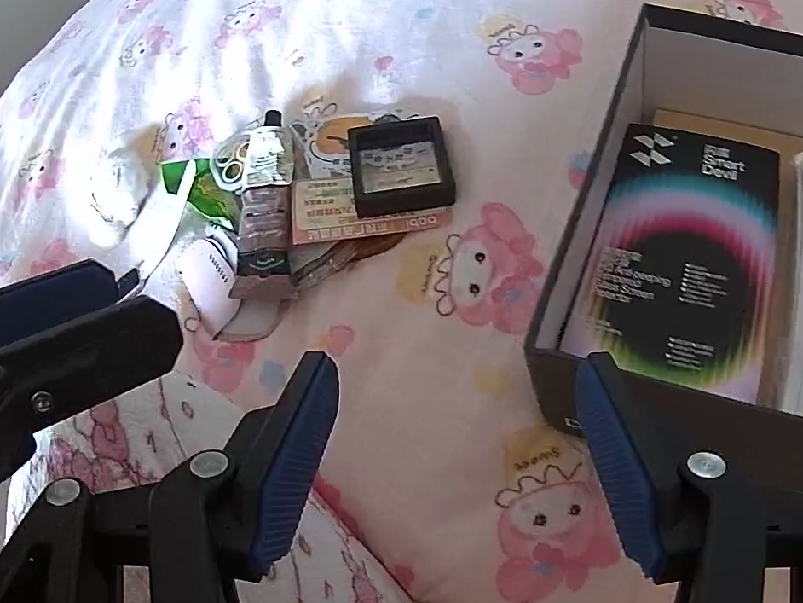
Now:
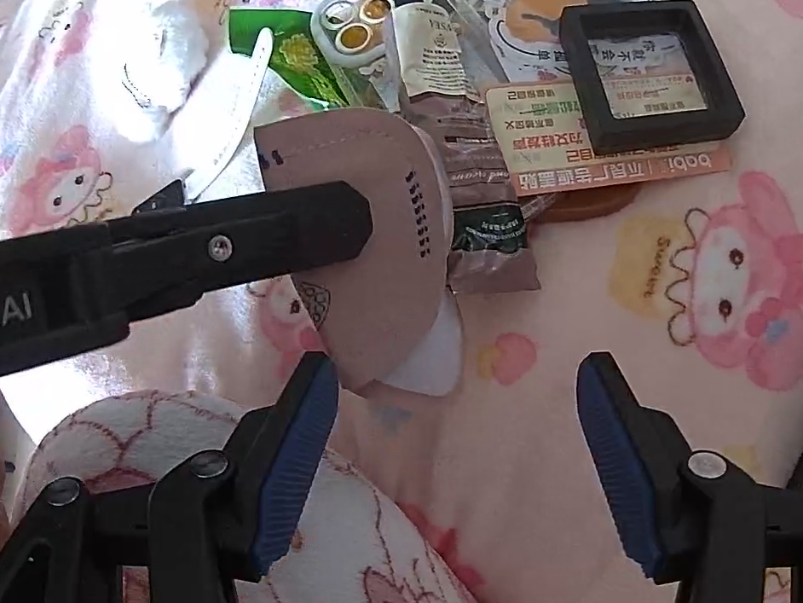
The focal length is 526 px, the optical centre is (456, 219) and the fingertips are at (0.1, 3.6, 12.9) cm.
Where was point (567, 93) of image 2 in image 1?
[346, 183]
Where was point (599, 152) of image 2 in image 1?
[361, 216]
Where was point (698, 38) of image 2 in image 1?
[437, 142]
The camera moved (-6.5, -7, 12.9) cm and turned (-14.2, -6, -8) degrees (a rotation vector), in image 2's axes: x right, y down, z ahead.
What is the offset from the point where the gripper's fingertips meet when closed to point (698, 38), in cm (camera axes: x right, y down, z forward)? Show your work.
Same point in image 1: (437, 142)
Lens distortion: too large to triangulate
Estimated depth ≈ 21.8 cm
Right of the camera ≈ 11.4 cm
Down from the camera ≈ -8.5 cm
Offset = (right, down, depth) - fingertips = (11.4, -8.5, 21.8) - (0.1, 3.6, 12.9) = (11.3, -12.1, 8.9) cm
Between the fingers? no
